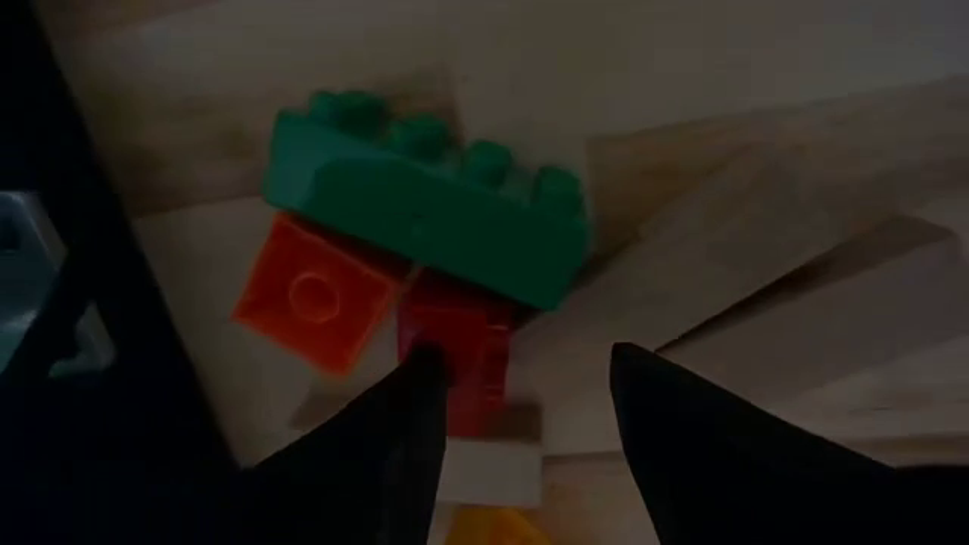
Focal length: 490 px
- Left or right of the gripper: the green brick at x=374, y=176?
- left
